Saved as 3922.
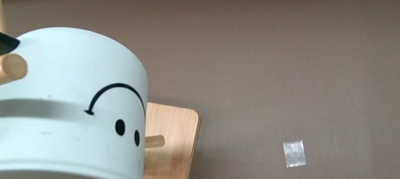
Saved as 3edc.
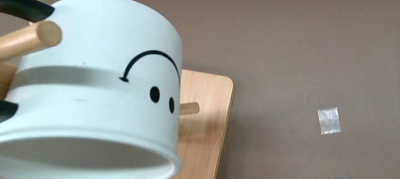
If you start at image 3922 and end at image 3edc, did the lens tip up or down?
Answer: Down.
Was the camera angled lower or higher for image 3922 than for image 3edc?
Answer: Higher.
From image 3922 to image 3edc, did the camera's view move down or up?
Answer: Down.
